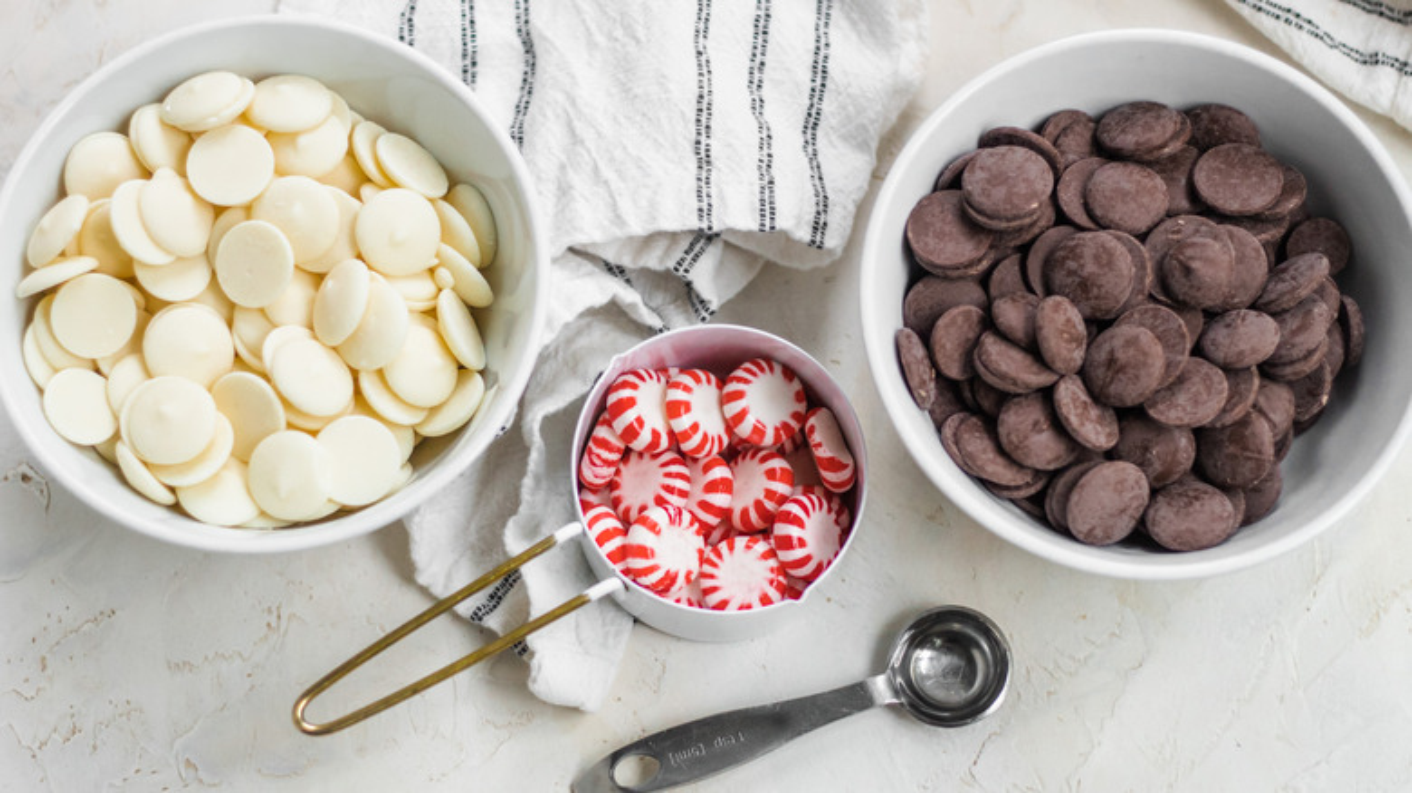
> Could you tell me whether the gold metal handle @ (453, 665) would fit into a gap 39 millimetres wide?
yes
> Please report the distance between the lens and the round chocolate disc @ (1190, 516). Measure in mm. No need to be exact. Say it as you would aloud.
four hundred eighty-five millimetres
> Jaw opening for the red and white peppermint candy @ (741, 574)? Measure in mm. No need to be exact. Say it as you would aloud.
twenty-four millimetres
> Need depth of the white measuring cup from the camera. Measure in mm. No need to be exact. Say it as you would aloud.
five hundred eleven millimetres
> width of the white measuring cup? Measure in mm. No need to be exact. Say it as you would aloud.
seventy-four millimetres
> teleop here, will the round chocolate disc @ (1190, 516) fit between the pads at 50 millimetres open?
yes
